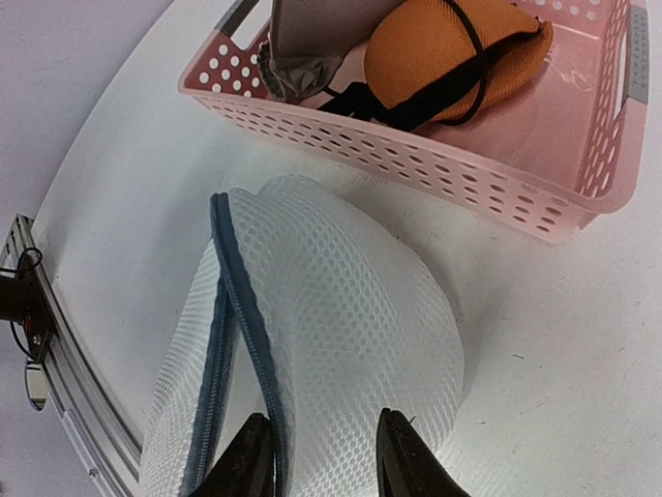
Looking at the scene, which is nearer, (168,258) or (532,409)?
(532,409)

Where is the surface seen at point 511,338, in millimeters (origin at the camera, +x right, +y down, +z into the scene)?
(109, 51, 182)

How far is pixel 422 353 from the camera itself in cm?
15.0

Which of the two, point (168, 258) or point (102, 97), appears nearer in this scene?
point (168, 258)

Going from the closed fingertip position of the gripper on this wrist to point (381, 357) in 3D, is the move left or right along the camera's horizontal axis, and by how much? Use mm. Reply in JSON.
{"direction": "right", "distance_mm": 21}

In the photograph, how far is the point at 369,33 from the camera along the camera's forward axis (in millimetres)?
274

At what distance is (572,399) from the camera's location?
6.17 inches

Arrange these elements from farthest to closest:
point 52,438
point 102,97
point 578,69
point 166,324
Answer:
point 102,97
point 52,438
point 166,324
point 578,69

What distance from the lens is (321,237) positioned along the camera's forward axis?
13.3 cm

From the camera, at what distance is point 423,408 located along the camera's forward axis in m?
0.147

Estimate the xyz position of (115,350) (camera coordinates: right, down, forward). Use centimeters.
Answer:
(-21.2, 10.3, 31.0)

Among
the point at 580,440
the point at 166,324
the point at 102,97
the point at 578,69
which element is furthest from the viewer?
the point at 102,97

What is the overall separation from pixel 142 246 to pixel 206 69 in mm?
185

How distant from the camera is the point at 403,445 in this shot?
73mm

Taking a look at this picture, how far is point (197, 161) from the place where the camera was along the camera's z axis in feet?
1.067

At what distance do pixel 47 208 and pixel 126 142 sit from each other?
237 millimetres

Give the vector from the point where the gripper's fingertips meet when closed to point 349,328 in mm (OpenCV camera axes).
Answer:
(9, -23, 31)

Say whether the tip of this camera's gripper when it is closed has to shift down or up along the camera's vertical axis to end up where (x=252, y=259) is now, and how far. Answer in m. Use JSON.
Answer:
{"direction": "up", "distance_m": 0.048}

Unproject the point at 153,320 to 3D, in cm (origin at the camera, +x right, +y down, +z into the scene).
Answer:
(-15.6, 6.5, 29.6)

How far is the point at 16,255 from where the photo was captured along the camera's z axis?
0.453 m

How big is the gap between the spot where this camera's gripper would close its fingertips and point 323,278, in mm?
53

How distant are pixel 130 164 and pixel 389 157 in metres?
0.332

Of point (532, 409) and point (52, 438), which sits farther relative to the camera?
point (52, 438)

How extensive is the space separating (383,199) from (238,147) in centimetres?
14.8

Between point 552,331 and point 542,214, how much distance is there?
0.237ft

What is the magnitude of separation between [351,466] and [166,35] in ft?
1.949

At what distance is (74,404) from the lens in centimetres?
30.6
